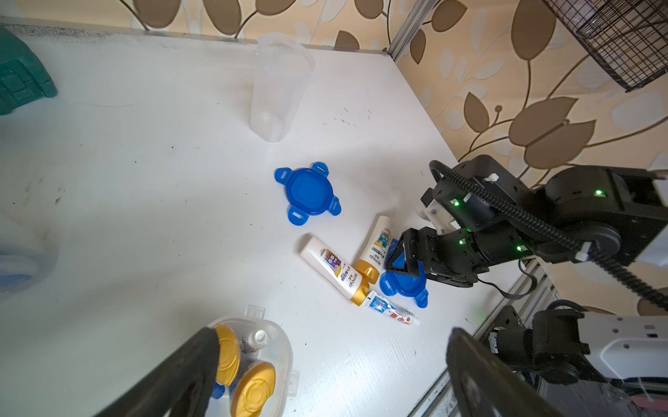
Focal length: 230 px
Give me the direct distance from the surface at <413, 361> to the surface at <108, 136>.
=> About 53.9 centimeters
The surface at <215, 398> and the surface at <156, 123>: which one is nearer to the camera?
=> The surface at <215, 398>
The surface at <429, 30> is it farther from camera than the surface at <413, 361>?
=> Yes
At what distance from the camera does the surface at <343, 84> appear?
=> About 58.0 centimeters
